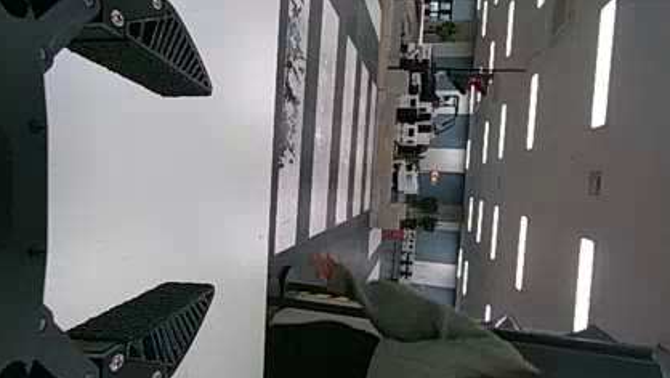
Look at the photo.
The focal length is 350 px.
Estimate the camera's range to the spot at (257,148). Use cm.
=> 56.3 centimeters
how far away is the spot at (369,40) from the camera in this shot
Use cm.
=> 531.0 centimeters
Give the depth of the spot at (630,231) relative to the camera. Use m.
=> 2.851 meters
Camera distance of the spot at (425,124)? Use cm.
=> 951.2 centimeters
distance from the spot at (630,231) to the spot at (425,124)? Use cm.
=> 699.7 centimeters
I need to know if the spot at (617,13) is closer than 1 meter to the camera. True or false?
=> false
